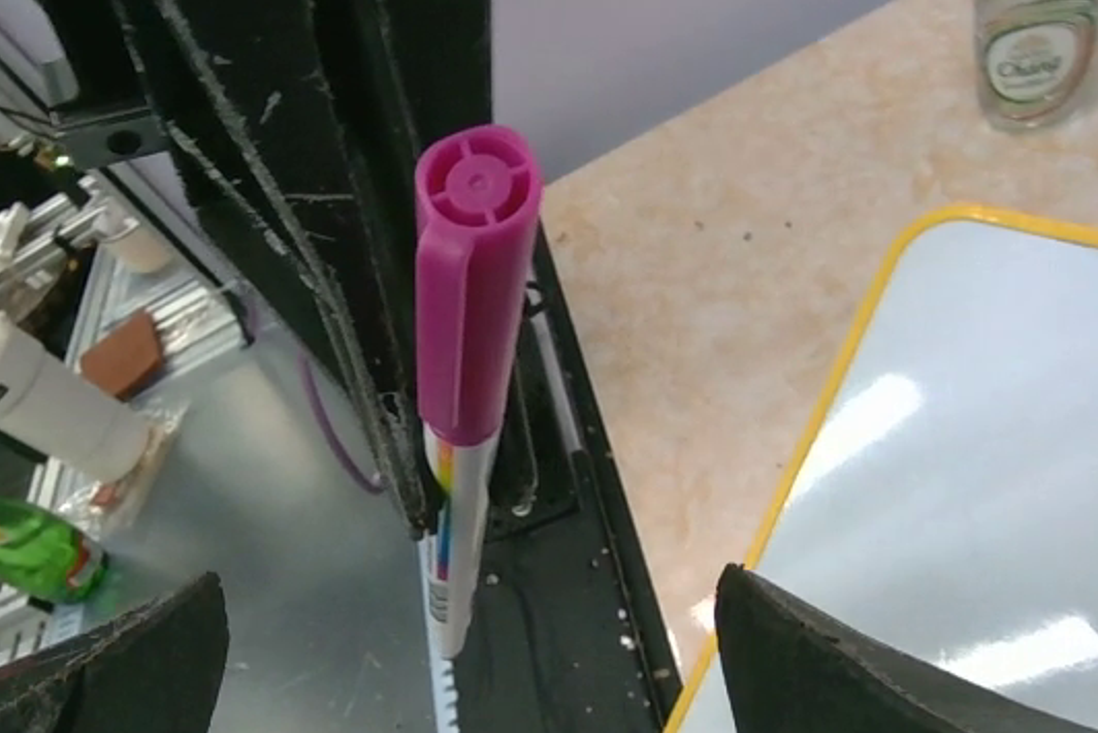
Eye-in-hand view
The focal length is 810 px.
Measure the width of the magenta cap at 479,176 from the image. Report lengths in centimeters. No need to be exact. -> About 1 centimeter.
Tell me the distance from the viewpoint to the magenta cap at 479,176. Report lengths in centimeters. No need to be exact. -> Looks like 8 centimeters.
